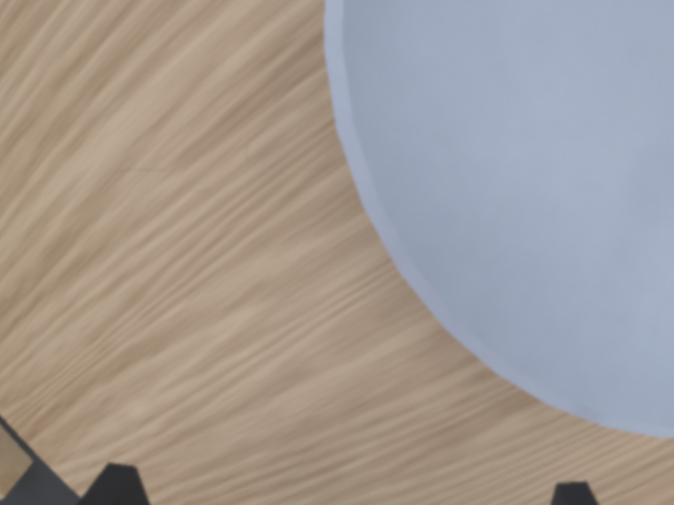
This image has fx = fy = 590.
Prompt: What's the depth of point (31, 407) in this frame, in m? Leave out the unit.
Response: 0.202

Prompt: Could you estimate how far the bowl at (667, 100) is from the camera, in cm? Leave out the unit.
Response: 11.0

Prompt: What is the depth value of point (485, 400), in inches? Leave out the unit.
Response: 6.1

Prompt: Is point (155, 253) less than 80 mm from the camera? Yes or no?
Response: No.

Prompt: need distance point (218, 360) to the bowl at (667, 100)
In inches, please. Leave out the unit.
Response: 5.4

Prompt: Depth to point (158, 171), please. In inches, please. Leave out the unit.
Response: 5.8

